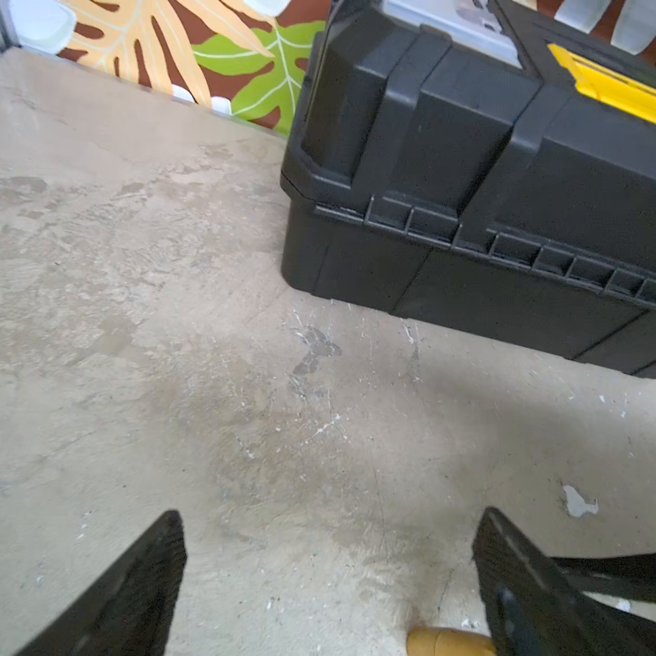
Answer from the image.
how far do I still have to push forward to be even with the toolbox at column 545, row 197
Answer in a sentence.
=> The fingertips would draw level with the toolbox at column 545, row 197 after a forward move of 164 millimetres.
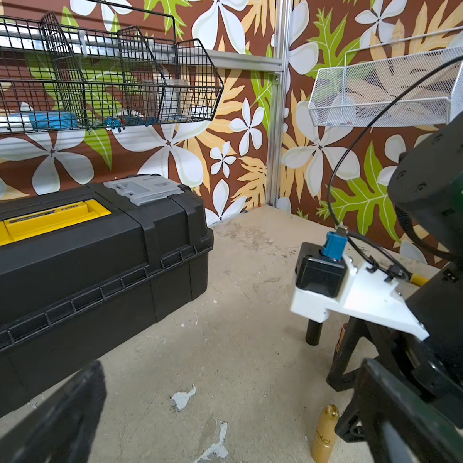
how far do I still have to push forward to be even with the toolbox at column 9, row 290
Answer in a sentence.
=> The fingertips would draw level with the toolbox at column 9, row 290 after a forward move of 143 millimetres.
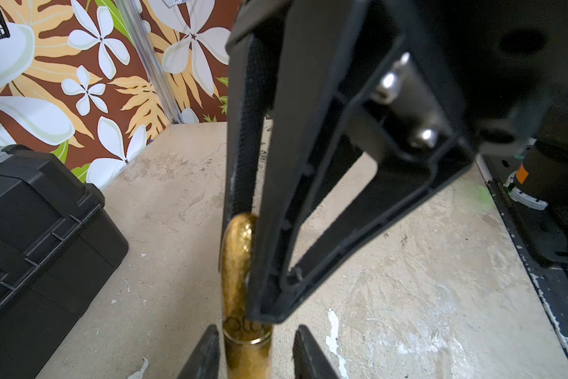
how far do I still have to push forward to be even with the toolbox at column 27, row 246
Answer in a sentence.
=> The fingertips would draw level with the toolbox at column 27, row 246 after a forward move of 142 millimetres.
